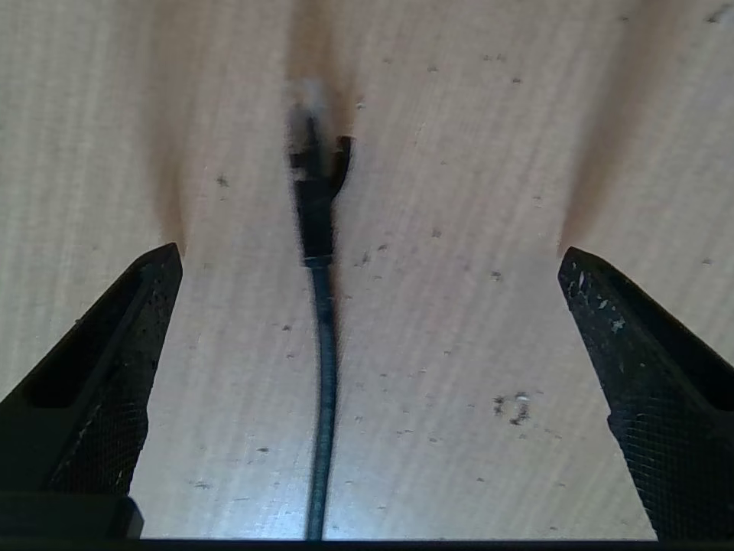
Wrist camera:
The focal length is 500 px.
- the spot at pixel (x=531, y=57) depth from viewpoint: 12 centimeters.
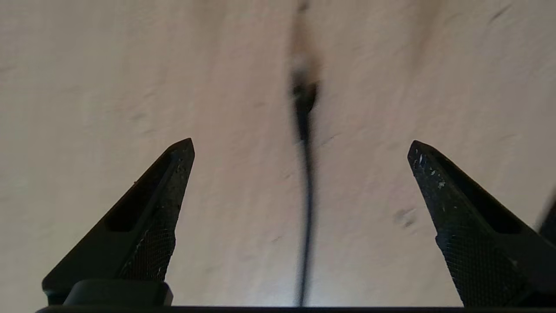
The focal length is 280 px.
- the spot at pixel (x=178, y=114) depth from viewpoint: 16 centimeters.
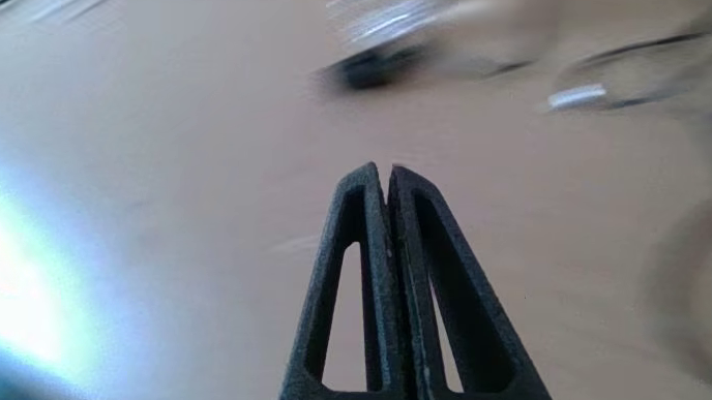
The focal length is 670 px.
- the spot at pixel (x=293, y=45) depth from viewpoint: 57 centimeters.
